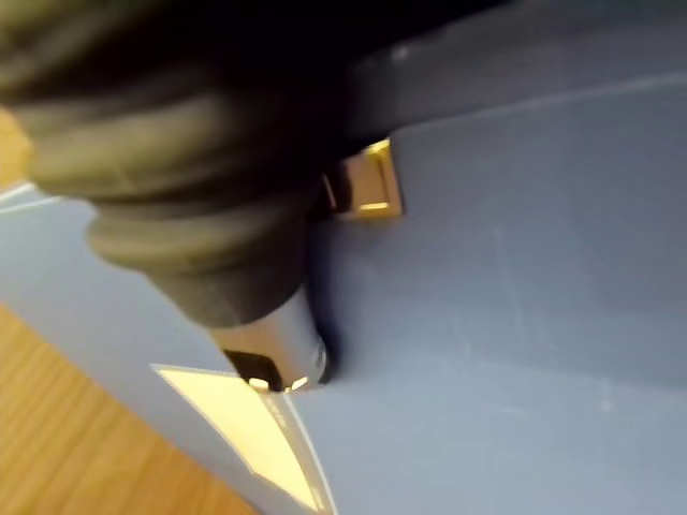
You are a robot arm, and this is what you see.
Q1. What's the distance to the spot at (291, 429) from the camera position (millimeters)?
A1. About 147 mm

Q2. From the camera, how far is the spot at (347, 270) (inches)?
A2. About 3.5 in

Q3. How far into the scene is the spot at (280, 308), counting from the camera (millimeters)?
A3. About 87 mm

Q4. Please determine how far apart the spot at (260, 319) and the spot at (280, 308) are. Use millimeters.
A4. About 7 mm

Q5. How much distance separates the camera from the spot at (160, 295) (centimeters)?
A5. About 10.7 cm

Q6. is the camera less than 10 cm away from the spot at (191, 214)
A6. Yes

